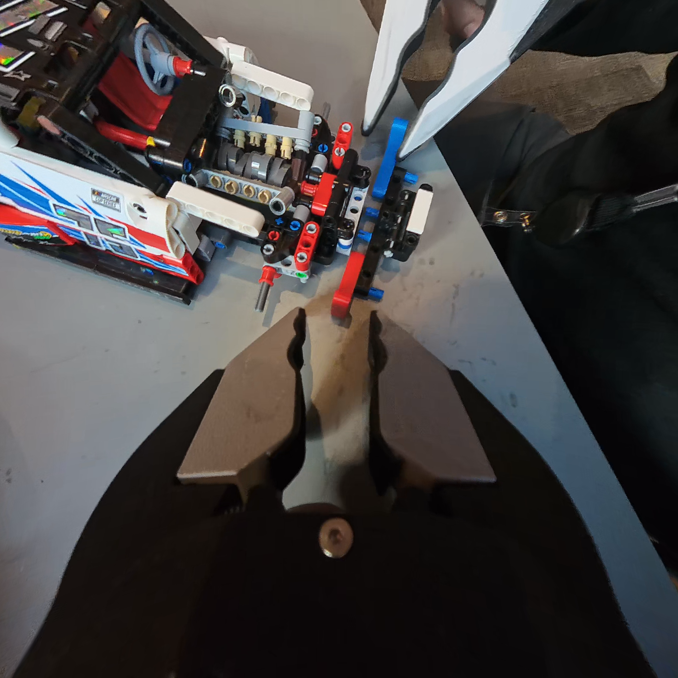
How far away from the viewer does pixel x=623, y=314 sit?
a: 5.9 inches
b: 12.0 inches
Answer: a
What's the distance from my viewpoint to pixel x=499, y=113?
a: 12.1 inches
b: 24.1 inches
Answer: a
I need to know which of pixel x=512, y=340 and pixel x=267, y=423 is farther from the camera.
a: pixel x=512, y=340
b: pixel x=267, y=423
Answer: a
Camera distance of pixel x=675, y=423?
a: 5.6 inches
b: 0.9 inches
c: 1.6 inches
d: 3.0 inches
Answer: a
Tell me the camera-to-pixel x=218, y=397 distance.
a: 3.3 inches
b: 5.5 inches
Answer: a
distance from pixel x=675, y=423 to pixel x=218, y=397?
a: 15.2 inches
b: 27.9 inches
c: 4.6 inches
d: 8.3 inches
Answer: d
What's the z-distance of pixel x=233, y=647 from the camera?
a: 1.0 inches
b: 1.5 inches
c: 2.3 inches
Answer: b
